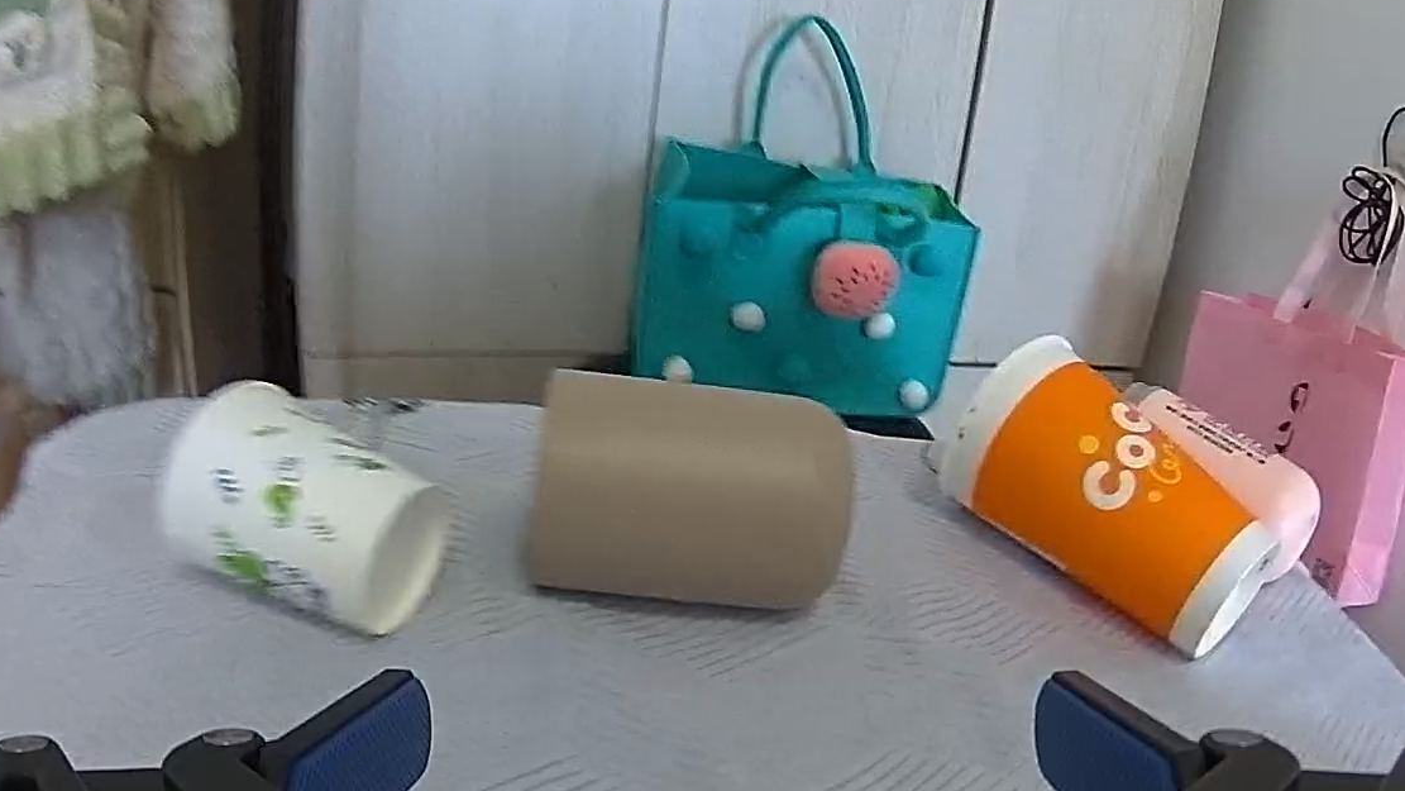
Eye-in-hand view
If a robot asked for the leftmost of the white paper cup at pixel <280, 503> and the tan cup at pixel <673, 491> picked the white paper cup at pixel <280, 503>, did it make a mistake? no
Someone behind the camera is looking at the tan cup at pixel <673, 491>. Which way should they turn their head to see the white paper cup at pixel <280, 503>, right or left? left
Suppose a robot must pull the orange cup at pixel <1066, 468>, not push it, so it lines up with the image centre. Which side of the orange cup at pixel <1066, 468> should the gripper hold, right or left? left
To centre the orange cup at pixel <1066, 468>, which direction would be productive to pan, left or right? right
